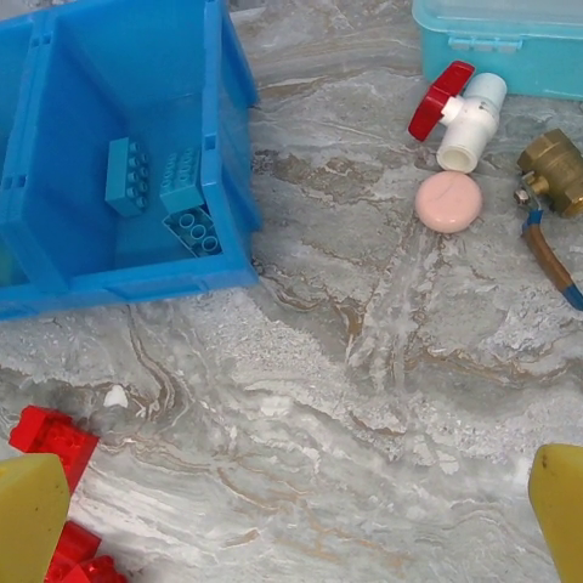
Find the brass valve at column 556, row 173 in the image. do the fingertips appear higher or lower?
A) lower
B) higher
A
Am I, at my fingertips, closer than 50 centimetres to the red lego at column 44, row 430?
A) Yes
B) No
A
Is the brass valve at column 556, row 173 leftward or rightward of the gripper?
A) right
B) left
A
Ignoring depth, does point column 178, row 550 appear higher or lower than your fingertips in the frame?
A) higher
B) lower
B
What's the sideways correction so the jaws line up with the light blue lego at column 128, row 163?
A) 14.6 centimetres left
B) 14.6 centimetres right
A
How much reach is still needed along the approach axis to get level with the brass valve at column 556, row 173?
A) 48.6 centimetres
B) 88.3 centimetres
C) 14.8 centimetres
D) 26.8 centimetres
D
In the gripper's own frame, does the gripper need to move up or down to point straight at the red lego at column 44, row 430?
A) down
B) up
A
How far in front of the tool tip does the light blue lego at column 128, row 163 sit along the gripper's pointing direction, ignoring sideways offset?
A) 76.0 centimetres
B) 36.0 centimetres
B
